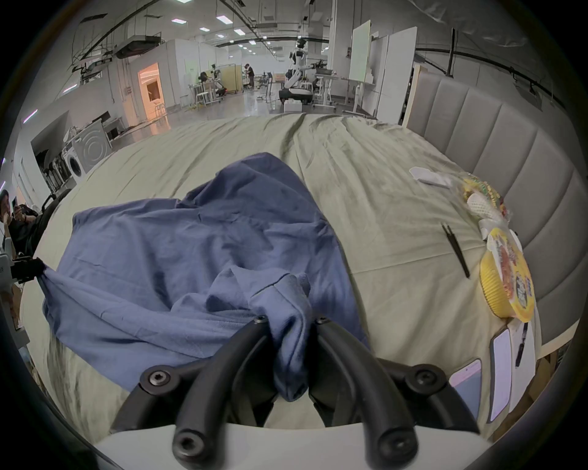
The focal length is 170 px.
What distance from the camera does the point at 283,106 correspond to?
2.957m

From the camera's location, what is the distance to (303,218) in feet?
0.742

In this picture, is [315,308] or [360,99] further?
[360,99]

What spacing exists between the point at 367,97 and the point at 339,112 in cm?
80.3

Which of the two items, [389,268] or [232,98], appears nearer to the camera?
[389,268]

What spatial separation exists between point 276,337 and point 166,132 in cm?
98.4

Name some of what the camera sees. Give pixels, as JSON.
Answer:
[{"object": "padded headboard", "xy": [508, 152]}]

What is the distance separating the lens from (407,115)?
63.4 cm

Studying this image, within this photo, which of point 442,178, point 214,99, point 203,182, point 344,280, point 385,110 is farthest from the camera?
point 214,99

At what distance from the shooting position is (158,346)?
0.378ft

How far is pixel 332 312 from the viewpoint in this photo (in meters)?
0.154

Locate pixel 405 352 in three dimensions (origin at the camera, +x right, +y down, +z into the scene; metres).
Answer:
(0.118, 0.123, 0.131)

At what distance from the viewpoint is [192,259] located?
18.2cm

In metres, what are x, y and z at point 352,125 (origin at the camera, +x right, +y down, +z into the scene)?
(0.224, -0.423, 0.557)

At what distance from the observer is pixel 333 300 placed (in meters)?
0.163

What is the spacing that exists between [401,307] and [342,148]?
1.272 feet

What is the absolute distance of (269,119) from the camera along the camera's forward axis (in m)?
0.575

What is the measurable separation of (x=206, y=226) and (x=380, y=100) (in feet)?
11.170
